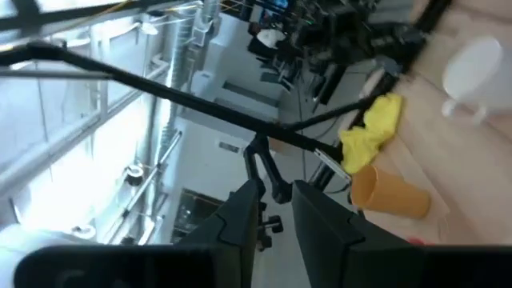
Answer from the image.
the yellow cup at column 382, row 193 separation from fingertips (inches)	16.2
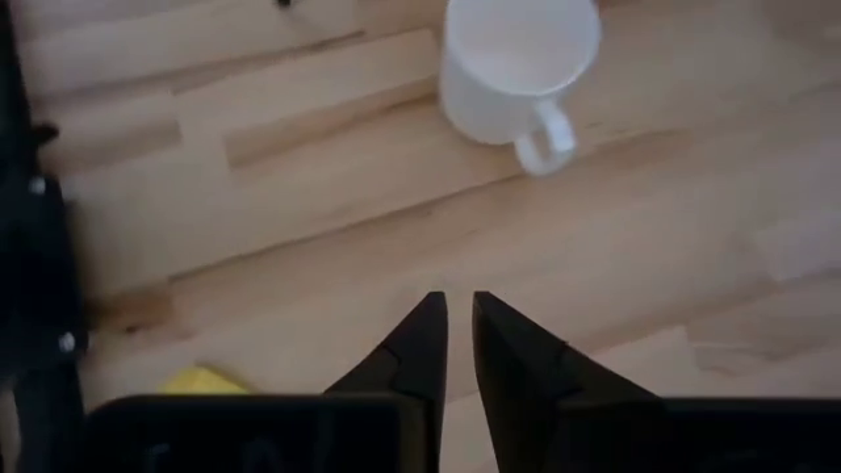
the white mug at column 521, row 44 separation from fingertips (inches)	7.3
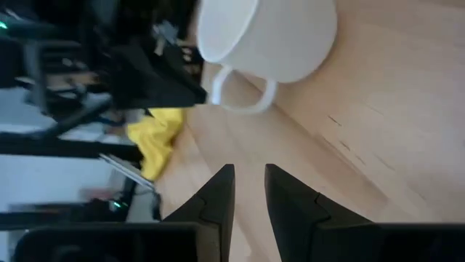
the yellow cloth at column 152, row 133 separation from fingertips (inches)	14.7
